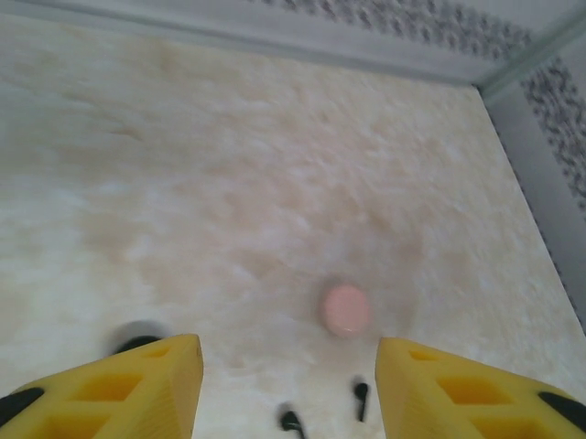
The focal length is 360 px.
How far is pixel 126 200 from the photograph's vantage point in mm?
298

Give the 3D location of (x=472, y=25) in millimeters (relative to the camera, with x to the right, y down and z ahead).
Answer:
(272, -290, 523)

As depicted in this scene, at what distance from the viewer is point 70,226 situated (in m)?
0.272

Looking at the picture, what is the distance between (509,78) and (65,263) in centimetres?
74.4

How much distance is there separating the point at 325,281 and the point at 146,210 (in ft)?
0.591

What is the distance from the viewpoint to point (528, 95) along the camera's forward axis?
0.634 meters

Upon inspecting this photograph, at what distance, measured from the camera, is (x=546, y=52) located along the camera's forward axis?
0.595 m

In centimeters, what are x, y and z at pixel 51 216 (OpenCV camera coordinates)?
(-17.7, -0.5, 26.8)

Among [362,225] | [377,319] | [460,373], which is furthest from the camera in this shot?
[362,225]

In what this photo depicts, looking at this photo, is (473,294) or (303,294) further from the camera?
(473,294)

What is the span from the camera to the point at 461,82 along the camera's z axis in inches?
25.12

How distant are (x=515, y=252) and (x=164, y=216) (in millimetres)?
494

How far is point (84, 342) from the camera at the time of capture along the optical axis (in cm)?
25.1

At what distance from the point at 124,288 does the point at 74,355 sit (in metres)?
0.055

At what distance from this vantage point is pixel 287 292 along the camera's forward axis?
336 millimetres

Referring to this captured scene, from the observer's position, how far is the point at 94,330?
256 mm

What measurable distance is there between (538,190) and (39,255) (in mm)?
732

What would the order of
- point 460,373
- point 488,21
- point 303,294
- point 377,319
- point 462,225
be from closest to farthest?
point 460,373 → point 303,294 → point 377,319 → point 462,225 → point 488,21

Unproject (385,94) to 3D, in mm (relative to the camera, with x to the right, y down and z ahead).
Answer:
(139, -182, 510)

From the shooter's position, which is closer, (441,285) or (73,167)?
(73,167)

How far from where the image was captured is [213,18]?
1.318ft

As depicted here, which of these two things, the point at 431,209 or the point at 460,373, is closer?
the point at 460,373

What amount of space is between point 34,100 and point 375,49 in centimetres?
43.5
